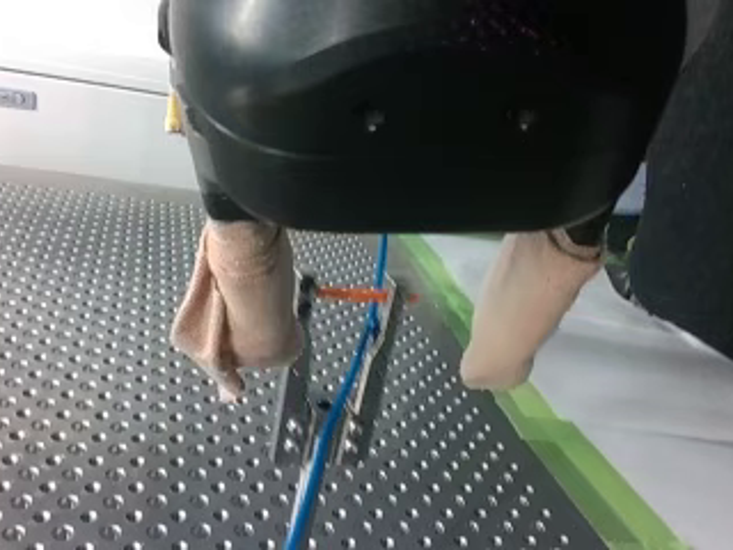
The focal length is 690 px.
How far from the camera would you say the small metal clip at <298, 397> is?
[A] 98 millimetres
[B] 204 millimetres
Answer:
[B] 204 millimetres
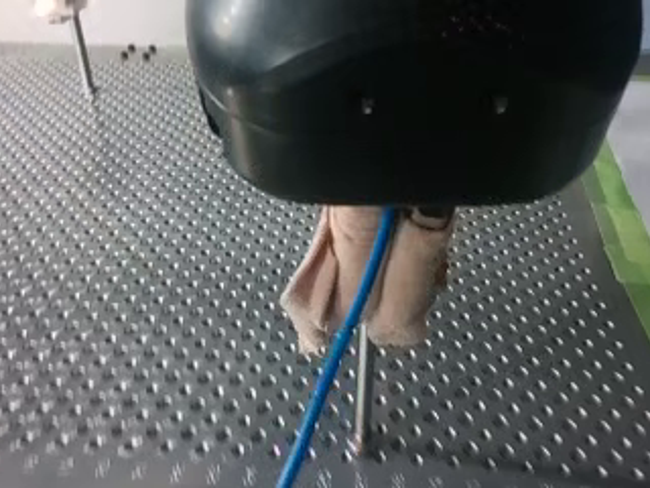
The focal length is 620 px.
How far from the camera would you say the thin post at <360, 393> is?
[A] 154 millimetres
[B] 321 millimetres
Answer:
[B] 321 millimetres
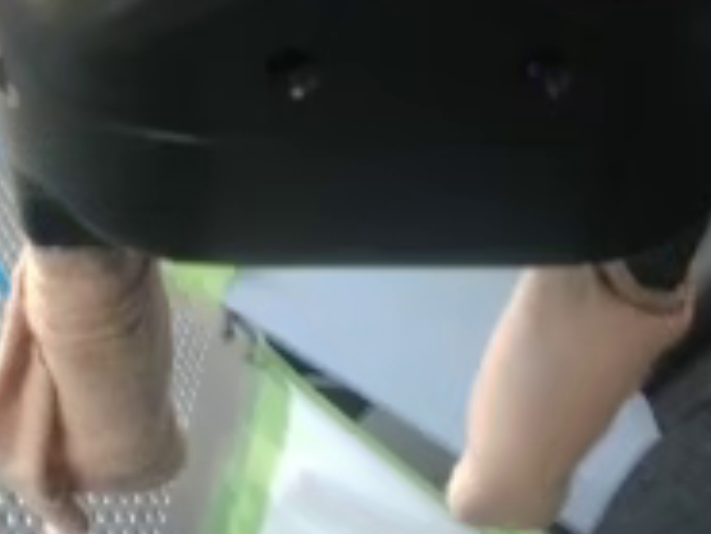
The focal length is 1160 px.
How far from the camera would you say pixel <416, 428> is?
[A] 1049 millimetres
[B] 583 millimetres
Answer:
[A] 1049 millimetres
